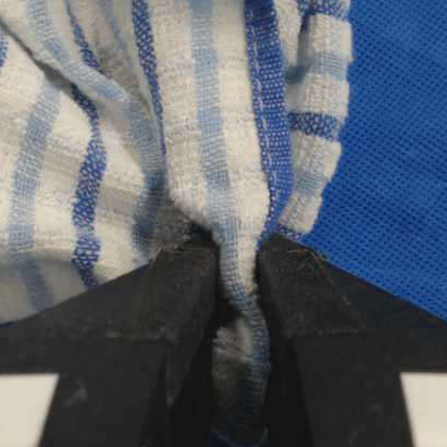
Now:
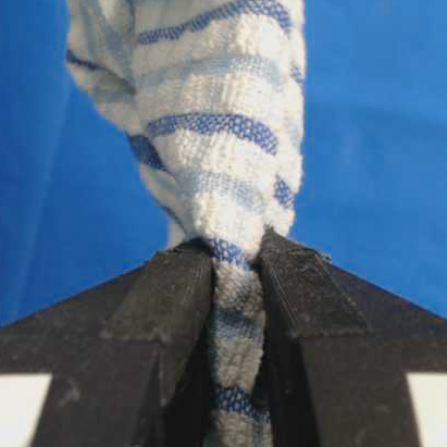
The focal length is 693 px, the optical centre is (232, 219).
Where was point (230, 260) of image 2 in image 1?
moved
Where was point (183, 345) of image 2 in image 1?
on the gripper
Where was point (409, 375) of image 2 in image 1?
on the gripper
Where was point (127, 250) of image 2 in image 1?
out of view
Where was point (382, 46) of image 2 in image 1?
out of view
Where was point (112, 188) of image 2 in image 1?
out of view
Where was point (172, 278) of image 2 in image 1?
on the gripper
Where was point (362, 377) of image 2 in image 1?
on the gripper
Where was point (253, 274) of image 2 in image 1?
moved
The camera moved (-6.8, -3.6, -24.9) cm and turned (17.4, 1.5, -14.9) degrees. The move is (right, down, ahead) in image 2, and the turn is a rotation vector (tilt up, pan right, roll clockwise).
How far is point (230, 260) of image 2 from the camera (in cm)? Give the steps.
Same point in image 1: it moved, so can't triangulate
Depth by eye: about 13.2 cm
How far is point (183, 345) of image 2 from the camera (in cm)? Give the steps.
Same point in image 1: it moves with the camera, so can't triangulate
Depth by eye: about 10.7 cm
